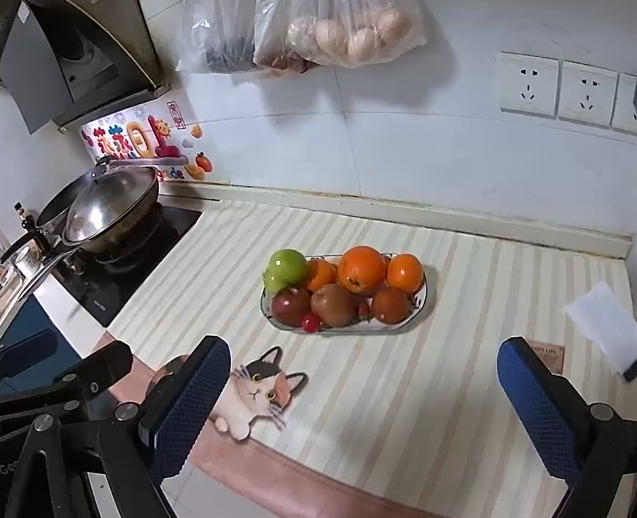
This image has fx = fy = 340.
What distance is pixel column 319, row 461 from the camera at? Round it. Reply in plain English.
I'd say 39 cm.

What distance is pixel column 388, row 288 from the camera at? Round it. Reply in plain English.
I'd say 49 cm.

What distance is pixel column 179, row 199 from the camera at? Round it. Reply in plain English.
I'd say 99 cm.

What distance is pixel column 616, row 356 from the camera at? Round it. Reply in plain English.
I'd say 33 cm.

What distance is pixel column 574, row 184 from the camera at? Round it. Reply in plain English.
I'd say 43 cm.

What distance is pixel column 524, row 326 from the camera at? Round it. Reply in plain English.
I'd say 44 cm.

